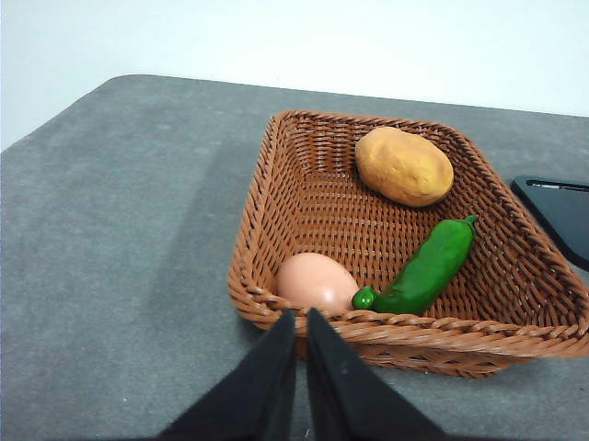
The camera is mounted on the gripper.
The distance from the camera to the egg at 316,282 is 24 centimeters.
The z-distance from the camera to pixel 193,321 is 27 centimeters.
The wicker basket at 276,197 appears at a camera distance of 32 centimeters.
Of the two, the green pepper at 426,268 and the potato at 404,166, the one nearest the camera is the green pepper.
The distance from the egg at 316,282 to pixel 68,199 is 25 centimeters.
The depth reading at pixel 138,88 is 64 centimeters.
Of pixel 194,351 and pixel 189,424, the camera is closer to pixel 189,424.
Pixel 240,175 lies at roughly 44 centimeters from the camera.
